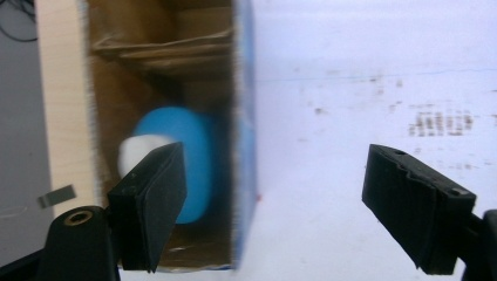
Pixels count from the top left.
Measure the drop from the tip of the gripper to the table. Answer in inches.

The tips are 8.4 inches up.

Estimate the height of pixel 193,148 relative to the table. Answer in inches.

It's 6.4 inches up.

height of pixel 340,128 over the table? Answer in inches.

It's 0.0 inches up.

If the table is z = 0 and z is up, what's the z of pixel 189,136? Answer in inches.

It's 6.4 inches up.

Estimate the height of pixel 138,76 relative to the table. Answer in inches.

It's 4.2 inches up.

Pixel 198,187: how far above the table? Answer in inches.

It's 6.4 inches up.

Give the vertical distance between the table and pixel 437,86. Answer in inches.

Its height is 0.0 inches.

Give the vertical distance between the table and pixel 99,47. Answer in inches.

Its height is 6.2 inches.

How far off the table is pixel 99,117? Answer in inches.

Its height is 6.2 inches.

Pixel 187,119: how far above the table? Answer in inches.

Its height is 6.3 inches.

